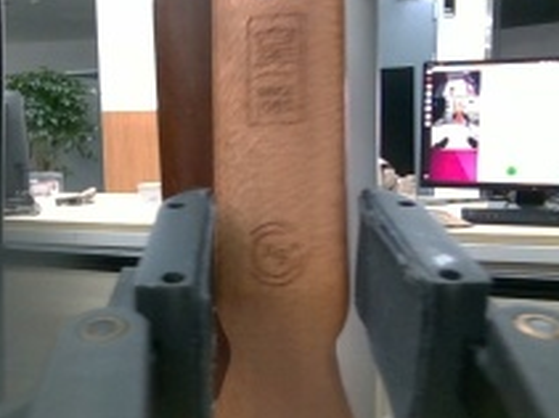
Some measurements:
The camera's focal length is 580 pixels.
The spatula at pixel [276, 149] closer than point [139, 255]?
yes
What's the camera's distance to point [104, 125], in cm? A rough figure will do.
393 cm
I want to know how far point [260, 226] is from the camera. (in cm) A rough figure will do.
10 cm
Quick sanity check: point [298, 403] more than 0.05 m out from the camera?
yes
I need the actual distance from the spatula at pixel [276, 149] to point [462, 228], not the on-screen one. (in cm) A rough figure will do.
137 cm
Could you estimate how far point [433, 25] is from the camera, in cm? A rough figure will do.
402 cm
